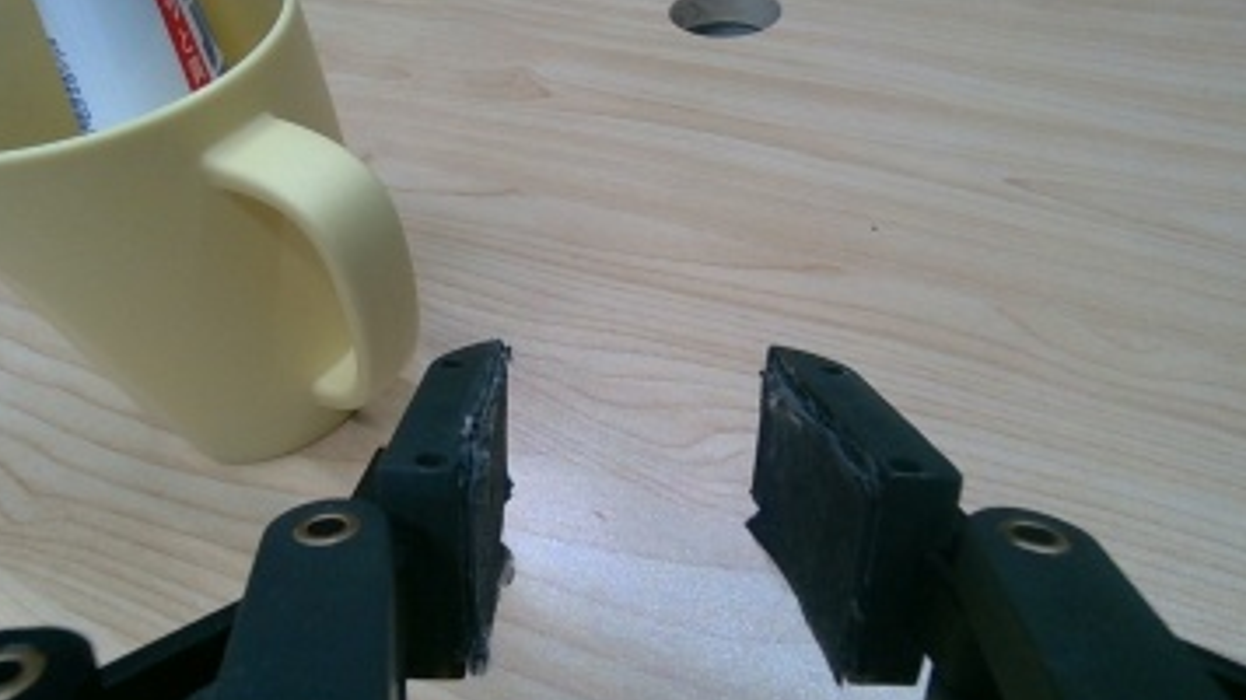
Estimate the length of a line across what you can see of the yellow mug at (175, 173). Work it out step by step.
Physical size: about 7.7 cm
Endpoints: (40, 309), (310, 39)
Apparent size = sqrt((310 - 40)^2 + (309 - 39)^2) = 382 px
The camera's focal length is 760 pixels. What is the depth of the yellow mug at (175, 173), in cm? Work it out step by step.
Depth = focal length * physical size / apparent size = 760 * 7.7 / 382 = 15.3 cm
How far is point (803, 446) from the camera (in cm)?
9.1
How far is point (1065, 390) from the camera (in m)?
0.195
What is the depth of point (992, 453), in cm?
18.6
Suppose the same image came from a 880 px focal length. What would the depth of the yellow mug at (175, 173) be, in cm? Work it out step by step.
Depth = focal length * physical size / apparent size = 880 * 7.7 / 382 = 17.7 cm
